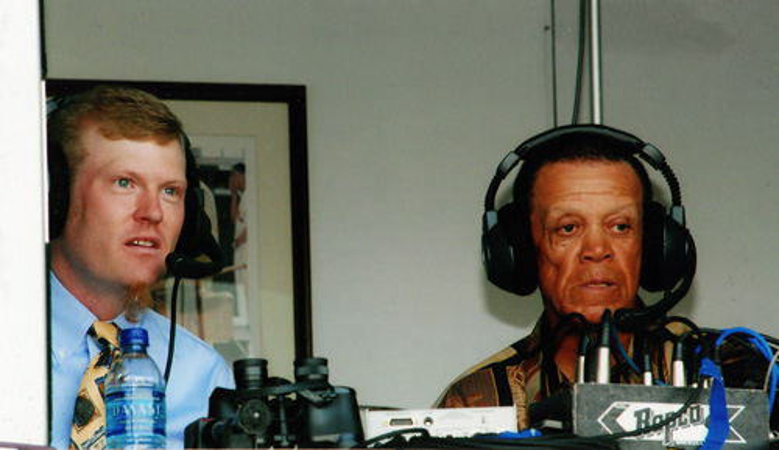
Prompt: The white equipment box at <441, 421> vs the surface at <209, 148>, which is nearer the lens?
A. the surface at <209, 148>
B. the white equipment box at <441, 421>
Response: B. the white equipment box at <441, 421>

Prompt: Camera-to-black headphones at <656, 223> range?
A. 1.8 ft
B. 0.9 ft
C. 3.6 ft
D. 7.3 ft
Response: D. 7.3 ft

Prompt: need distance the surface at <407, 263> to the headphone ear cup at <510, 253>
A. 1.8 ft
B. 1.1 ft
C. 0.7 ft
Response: C. 0.7 ft

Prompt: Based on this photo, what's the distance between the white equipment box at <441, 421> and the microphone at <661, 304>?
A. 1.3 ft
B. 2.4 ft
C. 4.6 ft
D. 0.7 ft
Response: A. 1.3 ft

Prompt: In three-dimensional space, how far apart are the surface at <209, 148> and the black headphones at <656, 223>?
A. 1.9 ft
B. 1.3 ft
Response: A. 1.9 ft

